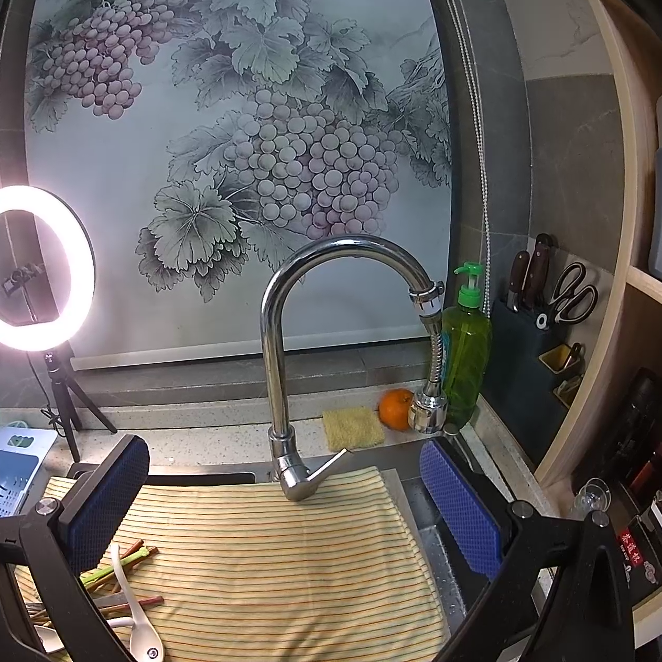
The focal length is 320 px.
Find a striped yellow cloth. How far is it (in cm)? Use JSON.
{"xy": [257, 575], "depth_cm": 28.9}
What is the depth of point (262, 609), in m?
0.251
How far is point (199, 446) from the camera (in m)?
0.528
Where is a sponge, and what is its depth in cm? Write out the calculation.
Pixel: (353, 429)
Edges: (325, 432), (381, 424)
Apparent size = sqrt((381 - 325)^2 + (432 - 424)^2) = 57 px
Real size ≈ 9.3 cm
Distance from the camera = focal length * real size / apparent size = 320 * 9.3 / 57 = 52.2 cm
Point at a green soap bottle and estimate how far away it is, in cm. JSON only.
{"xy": [466, 329], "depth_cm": 41.2}
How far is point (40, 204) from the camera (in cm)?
29.4
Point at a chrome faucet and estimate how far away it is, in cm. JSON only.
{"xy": [297, 480], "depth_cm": 36.9}
